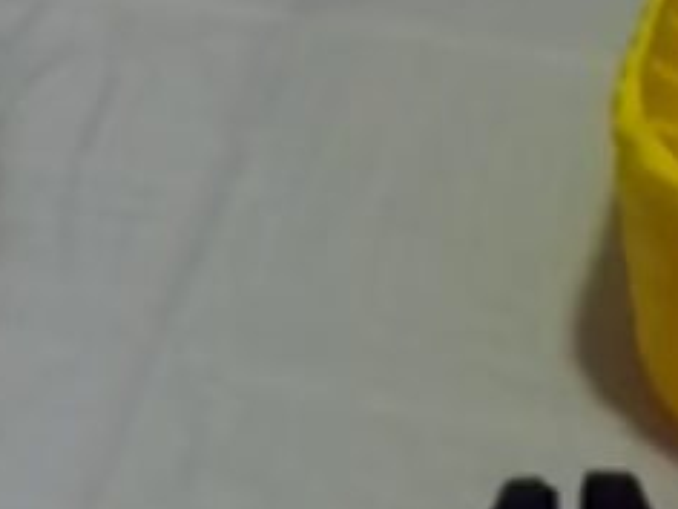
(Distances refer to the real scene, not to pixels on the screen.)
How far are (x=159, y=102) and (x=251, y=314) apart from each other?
0.107 metres

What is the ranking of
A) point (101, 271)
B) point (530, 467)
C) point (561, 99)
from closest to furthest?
point (530, 467), point (101, 271), point (561, 99)

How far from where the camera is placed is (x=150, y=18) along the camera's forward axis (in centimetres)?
44.1

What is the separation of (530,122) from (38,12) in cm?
20.7

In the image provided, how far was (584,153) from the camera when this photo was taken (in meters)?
0.389

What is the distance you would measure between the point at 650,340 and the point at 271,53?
20.2cm

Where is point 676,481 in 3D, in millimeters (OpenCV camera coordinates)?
(92, 63, 295)

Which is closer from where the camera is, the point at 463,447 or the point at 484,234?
the point at 463,447

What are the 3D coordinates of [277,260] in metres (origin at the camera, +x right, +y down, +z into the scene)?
(-0.019, 0.002, 0.353)

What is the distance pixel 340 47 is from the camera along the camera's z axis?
1.411 feet

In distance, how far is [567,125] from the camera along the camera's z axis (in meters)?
0.400

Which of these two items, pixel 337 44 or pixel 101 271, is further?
pixel 337 44

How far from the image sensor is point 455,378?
1.057ft

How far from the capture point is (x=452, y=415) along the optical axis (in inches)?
12.32

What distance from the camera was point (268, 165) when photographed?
15.08 inches

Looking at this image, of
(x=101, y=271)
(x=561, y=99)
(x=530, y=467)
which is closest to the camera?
(x=530, y=467)

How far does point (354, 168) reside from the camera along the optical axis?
38.2 cm

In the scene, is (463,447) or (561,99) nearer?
(463,447)

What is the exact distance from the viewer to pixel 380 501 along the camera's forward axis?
293mm

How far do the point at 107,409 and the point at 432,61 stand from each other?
191mm

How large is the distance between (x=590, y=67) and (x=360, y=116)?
95 mm

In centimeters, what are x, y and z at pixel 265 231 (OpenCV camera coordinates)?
(-2.4, -0.7, 36.2)

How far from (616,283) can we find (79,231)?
0.175 metres
